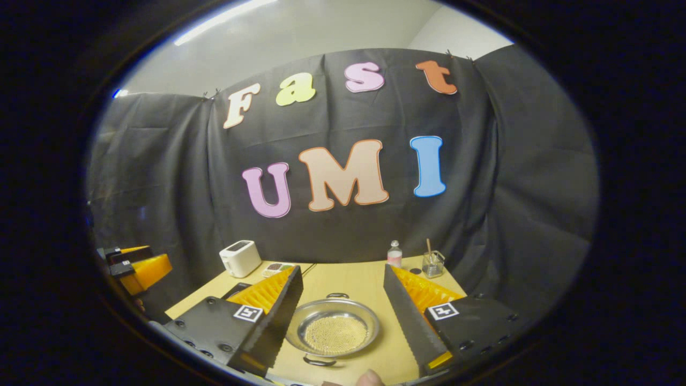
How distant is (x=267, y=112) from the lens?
2.355ft

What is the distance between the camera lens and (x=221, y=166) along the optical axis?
717 millimetres

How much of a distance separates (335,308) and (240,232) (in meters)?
0.676

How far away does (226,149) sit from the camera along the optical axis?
2.323 ft

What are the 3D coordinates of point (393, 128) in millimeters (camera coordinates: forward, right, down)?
(678, 217, -339)

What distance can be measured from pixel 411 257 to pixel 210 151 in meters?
1.257

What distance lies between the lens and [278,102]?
708 mm

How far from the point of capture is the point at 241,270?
67.1 centimetres

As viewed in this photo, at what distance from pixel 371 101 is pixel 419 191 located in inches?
20.24

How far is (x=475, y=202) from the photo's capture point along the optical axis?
696 millimetres

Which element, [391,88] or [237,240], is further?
[237,240]

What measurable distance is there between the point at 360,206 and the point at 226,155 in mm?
739

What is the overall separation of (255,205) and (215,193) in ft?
0.829

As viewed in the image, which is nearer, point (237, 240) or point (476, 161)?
point (476, 161)

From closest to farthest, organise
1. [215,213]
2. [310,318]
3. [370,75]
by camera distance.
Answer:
[310,318], [370,75], [215,213]

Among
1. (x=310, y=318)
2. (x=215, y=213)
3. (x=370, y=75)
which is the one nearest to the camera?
(x=310, y=318)

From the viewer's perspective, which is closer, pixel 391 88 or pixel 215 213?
pixel 391 88

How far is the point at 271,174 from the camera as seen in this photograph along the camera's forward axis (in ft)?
2.570

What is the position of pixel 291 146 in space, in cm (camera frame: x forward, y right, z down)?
(74.7, -24.4, -27.1)

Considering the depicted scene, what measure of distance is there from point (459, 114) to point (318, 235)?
989mm

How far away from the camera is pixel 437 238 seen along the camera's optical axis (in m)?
0.750

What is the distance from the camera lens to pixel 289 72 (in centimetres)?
67.4

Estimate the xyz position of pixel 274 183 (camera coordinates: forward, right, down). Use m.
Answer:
(0.796, -0.344, -0.078)
